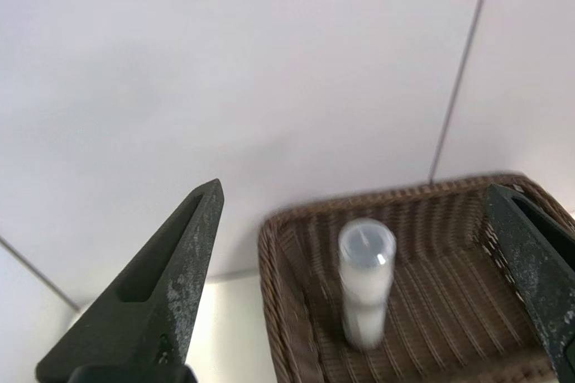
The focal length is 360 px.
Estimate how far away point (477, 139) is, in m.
0.359
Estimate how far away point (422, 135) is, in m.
0.339
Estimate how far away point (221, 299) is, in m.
0.409
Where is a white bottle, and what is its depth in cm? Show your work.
Location: (366, 240)
Opposite edges: (341, 284), (391, 284)
Size in the image = 391 - 341 = 50 px
True size ≈ 4.0 cm
Depth = focal length * true size / size in the image = 360 * 4.0 / 50 = 28.8 cm
